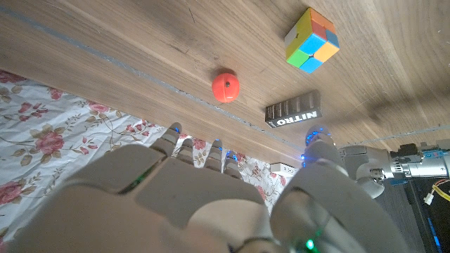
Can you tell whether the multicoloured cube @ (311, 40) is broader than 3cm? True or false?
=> True
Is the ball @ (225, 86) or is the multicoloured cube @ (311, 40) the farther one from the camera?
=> ball
